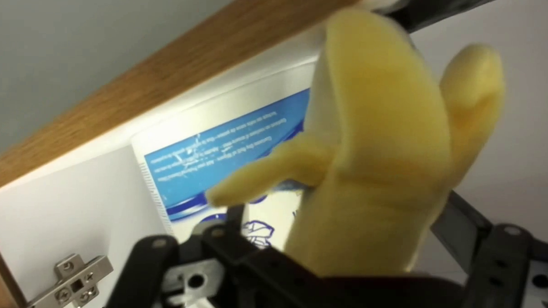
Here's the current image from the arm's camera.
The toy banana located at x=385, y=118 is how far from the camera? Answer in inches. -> 4
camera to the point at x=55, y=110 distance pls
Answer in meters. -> 0.75
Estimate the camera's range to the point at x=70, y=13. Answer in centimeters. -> 63
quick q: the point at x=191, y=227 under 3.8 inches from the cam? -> No
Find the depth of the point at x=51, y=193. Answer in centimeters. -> 30
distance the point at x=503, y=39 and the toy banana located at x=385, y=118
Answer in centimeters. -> 30
